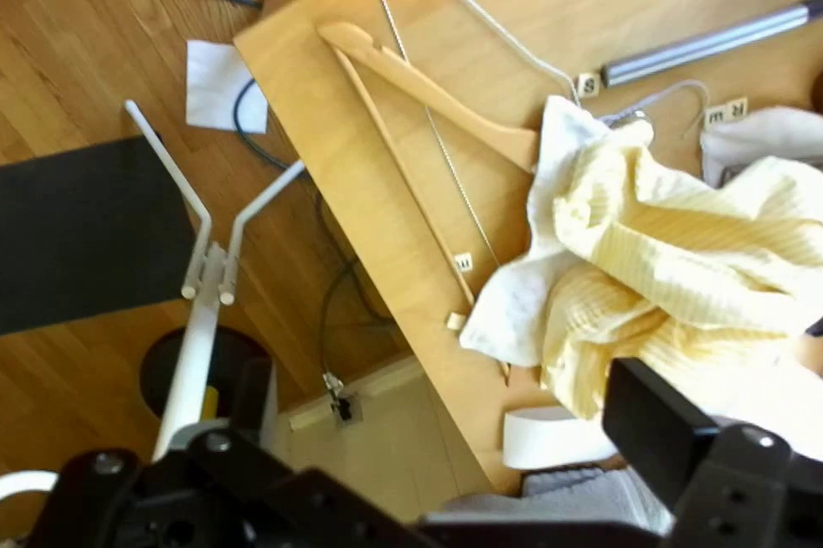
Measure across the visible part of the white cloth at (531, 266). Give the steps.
True span ≈ 27.2 cm
Edges: (497, 358), (588, 113)
Apparent span = √((588 - 497)² + (358 - 113)²) = 261 px
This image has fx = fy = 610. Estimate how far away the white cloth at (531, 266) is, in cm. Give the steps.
Depth = focal length × true span / apparent span = 610 × 27.2 / 261 = 63.6 cm
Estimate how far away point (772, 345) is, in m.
0.571
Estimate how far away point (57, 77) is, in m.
1.236
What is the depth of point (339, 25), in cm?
50.0
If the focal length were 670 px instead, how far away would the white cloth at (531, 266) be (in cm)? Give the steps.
Depth = focal length × true span / apparent span = 670 × 27.2 / 261 = 69.8 cm
